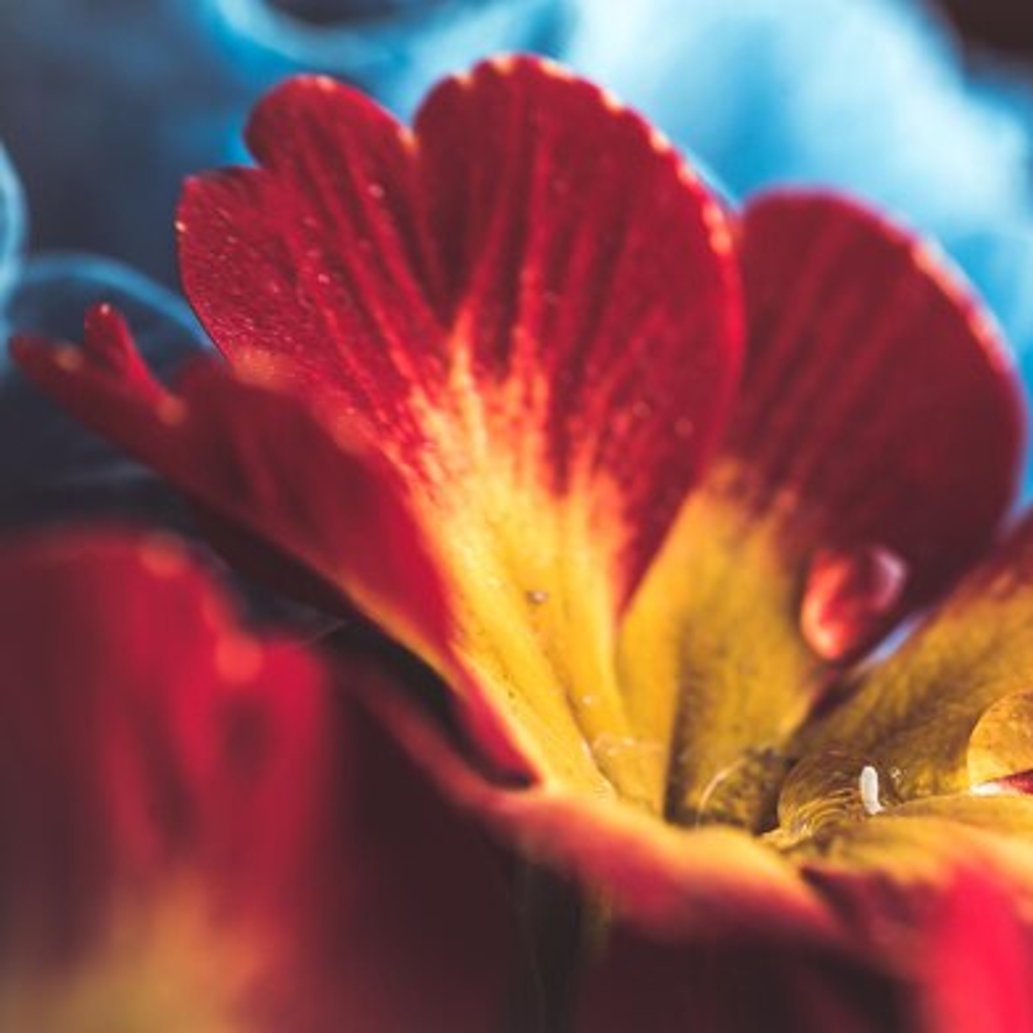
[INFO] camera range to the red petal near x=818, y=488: 6.8 cm.
